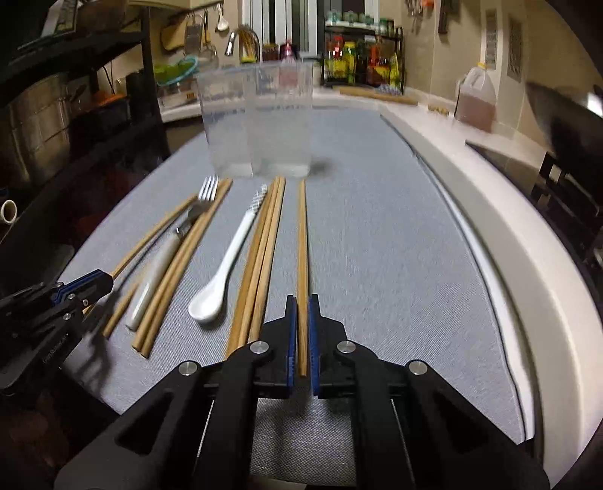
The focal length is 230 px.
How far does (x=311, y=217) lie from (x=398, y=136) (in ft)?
1.163

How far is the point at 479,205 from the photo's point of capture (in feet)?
0.603

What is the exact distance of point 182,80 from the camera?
864mm

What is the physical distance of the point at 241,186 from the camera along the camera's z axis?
0.285 metres

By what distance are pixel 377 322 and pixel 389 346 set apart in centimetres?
2.0

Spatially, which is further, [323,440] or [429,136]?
[429,136]

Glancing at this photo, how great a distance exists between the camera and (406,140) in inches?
15.57

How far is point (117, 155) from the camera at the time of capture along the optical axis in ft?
1.847

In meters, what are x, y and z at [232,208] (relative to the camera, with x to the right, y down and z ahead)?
(-0.077, -0.043, 0.247)

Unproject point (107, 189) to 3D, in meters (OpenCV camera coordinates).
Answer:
(-0.663, -0.195, 0.564)

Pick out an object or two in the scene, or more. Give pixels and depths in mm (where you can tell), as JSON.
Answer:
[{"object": "clear plastic holder", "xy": [260, 121]}, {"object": "white-handled fork", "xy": [166, 253], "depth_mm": 184}, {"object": "striped handle", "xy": [230, 256], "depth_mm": 185}]

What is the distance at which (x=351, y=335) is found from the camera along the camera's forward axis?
0.461ft

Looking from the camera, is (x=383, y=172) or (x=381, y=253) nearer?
(x=381, y=253)

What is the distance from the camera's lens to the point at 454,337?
0.131 m

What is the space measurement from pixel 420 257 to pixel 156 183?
1.239ft

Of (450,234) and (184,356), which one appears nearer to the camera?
(184,356)

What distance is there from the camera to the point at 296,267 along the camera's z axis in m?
0.184

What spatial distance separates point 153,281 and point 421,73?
107.6 cm
